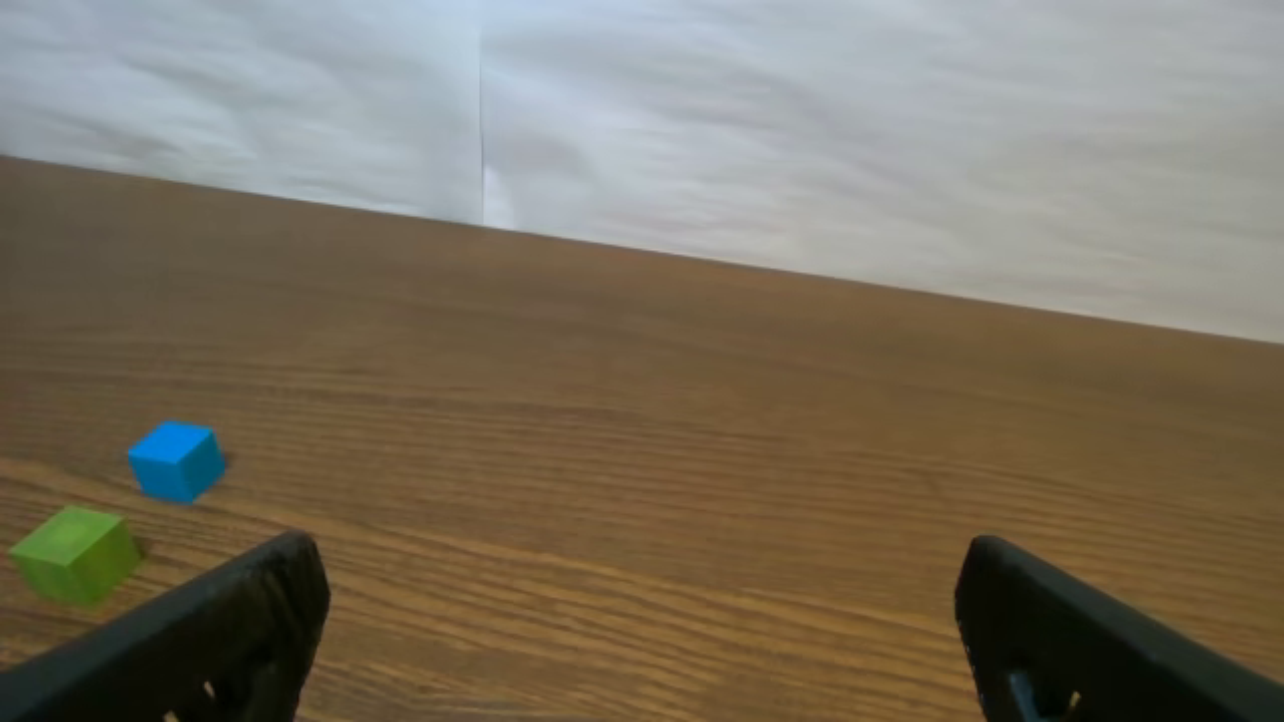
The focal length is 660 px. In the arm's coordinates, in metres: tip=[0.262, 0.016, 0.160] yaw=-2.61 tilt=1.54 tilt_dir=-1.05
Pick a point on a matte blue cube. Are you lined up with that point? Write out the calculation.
Matte blue cube: pixel (175, 458)
Going straight down, the gripper lands: below the image
Offset right in the image ~ -0.212 m
Offset up in the image ~ 0.172 m
Image right, in the arm's axes = (cos(yaw), sin(yaw)) = (cos(-2.61), sin(-2.61)) = (-0.862, -0.507)
Image up, in the arm's axes = (-sin(yaw), cos(yaw)) = (0.507, -0.862)
Move = offset right * image right + offset up * image up = -0.212 * (-0.862, -0.507) + 0.172 * (0.507, -0.862) = (0.270, -0.041) m
Target = tip + move = (0.262, 0.016) + (0.270, -0.041) = (0.532, -0.025) m
Distance to move = sqrt(0.270**2 + (-0.041)**2) = 0.273 m
Lined up (within 0.02 m)? 0.273 >= 0.02, so no
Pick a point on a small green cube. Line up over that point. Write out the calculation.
Small green cube: pixel (77, 554)
Going straight down, the gripper lands: below the image
Offset right in the image ~ -0.212 m
Offset up in the image ~ 0.112 m
Image right, in the arm's axes = (cos(yaw), sin(yaw)) = (cos(-2.61), sin(-2.61)) = (-0.862, -0.507)
Image up, in the arm's axes = (-sin(yaw), cos(yaw)) = (0.507, -0.862)
Move = offset right * image right + offset up * image up = -0.212 * (-0.862, -0.507) + 0.112 * (0.507, -0.862) = (0.240, 0.011) m
Target = tip + move = (0.262, 0.016) + (0.240, 0.011) = (0.502, 0.027) m
Distance to move = sqrt(0.240**2 + 0.011**2) = 0.240 m
Already lined up (within 0.02 m)? 0.240 >= 0.02, so no
